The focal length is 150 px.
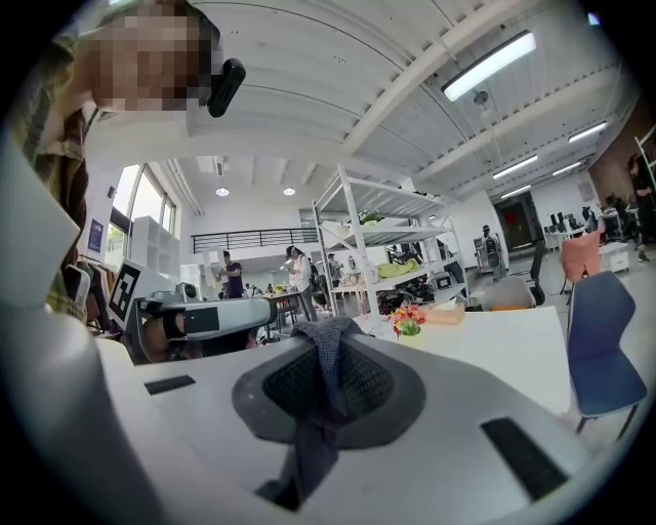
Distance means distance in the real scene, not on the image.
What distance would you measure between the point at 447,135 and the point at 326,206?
2449 mm

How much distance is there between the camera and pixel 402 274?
129.5 centimetres

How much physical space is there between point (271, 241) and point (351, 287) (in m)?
6.50

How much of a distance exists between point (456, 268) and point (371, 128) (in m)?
2.53

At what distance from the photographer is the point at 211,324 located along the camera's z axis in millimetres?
103

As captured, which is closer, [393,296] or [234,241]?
[393,296]

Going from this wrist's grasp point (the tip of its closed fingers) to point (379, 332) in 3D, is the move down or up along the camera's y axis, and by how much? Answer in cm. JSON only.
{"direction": "down", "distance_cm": 43.9}

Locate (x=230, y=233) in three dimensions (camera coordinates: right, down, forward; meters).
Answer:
(-4.554, -1.140, 6.112)

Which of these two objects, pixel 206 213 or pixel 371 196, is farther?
pixel 206 213

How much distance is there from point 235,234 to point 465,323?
7.72 metres

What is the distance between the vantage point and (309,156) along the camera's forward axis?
1.78 meters

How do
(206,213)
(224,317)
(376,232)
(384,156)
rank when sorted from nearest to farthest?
(224,317)
(376,232)
(384,156)
(206,213)

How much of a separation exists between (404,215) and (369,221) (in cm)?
146.6

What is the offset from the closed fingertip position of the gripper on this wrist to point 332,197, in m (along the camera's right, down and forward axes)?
(0.009, -0.625, 1.273)

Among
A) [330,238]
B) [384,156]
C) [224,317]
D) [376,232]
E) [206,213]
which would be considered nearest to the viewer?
[224,317]

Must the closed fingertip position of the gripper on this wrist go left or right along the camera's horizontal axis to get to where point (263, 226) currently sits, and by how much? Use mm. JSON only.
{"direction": "left", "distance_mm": 3172}

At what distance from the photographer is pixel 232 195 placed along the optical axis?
20.072 ft

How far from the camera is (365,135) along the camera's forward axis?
5.281ft

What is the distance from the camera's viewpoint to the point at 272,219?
692.8 centimetres

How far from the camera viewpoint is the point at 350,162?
2.00 meters

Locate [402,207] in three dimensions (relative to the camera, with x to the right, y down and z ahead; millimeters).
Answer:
(958, -702, 1957)

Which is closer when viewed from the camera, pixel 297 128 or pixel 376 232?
pixel 376 232

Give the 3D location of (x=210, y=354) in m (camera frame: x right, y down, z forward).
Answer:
(-0.128, 0.101, 0.123)

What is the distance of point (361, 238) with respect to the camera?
41.83 inches

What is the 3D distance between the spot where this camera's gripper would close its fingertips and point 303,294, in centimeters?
242.5

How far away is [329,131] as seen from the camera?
1698 millimetres

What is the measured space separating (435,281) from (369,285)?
60.38 inches
